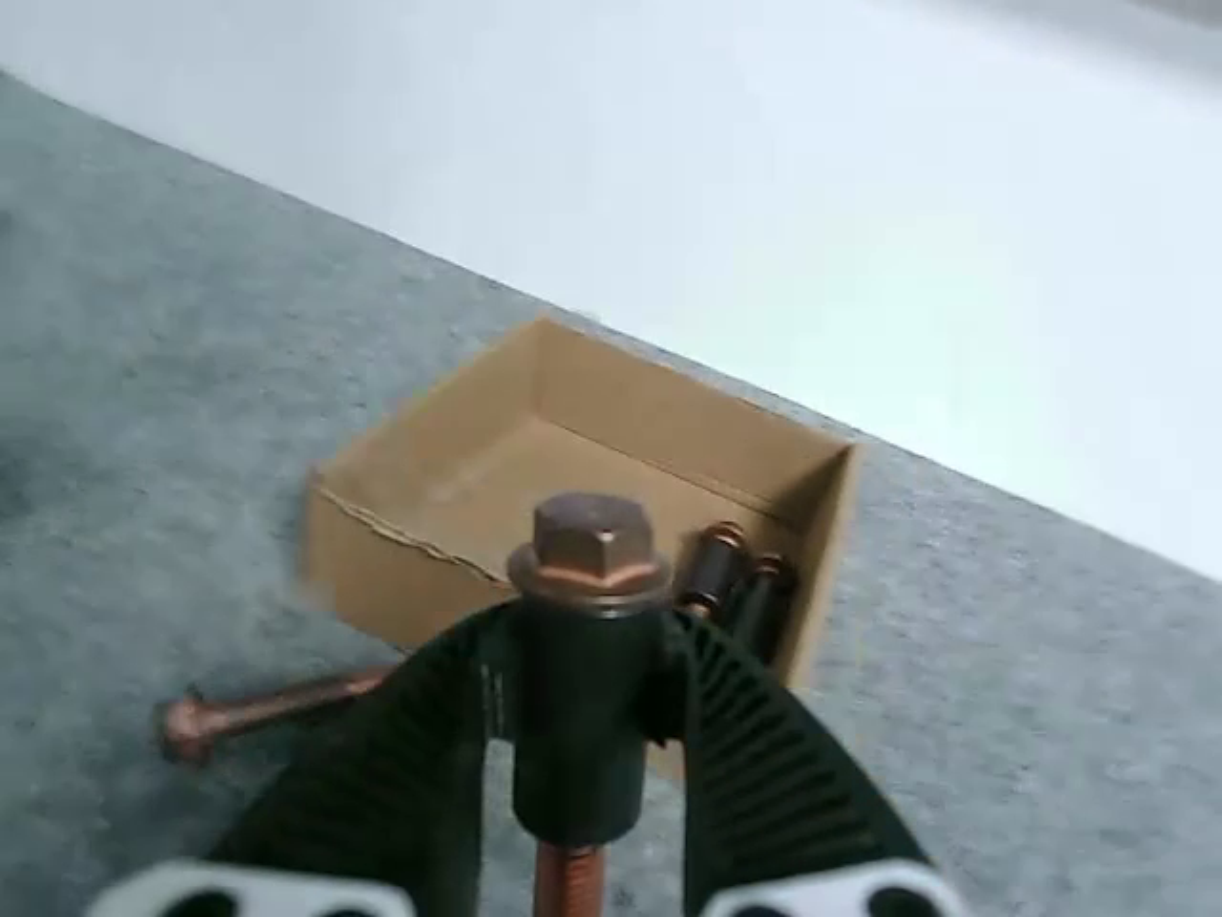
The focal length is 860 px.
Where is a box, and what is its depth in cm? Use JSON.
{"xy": [417, 514], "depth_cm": 31.6}
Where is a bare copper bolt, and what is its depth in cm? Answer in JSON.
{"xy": [569, 874], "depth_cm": 12.5}
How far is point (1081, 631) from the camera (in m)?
0.37
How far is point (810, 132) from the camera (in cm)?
41.2
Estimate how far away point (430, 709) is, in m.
0.10
